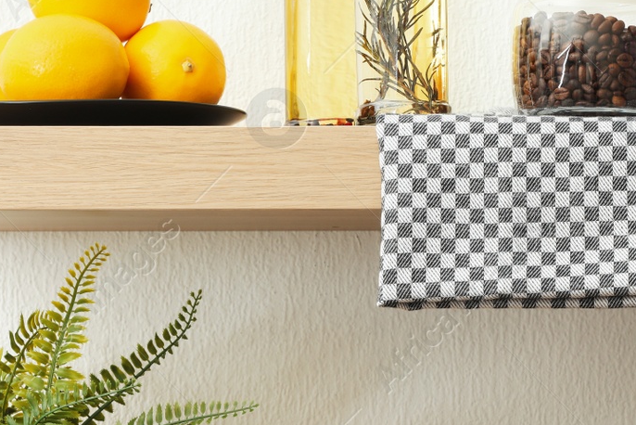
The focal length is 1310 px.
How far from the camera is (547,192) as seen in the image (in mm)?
861

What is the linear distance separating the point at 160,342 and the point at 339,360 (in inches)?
7.1

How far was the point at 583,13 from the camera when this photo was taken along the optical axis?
3.04ft

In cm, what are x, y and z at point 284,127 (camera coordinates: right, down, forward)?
(-2, -6, 88)

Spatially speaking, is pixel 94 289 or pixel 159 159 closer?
pixel 159 159

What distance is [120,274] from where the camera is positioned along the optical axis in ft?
3.76

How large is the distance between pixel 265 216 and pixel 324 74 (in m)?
0.14

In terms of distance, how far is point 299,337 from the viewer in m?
1.13

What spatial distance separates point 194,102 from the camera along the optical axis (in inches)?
37.9

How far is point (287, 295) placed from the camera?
113 centimetres

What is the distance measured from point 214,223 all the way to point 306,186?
0.62 feet

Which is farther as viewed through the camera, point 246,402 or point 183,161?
point 246,402

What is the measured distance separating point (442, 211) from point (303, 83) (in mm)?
211

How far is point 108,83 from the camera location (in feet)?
3.13

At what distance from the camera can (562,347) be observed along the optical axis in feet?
3.64

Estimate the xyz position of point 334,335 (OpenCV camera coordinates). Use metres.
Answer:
(0.01, 0.11, 1.12)

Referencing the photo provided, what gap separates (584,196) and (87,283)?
398 mm

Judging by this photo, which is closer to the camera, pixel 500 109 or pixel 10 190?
pixel 10 190

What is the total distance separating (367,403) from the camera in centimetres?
112

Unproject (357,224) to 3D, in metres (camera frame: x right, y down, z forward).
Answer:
(0.03, 0.01, 1.01)

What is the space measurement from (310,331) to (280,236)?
3.4 inches
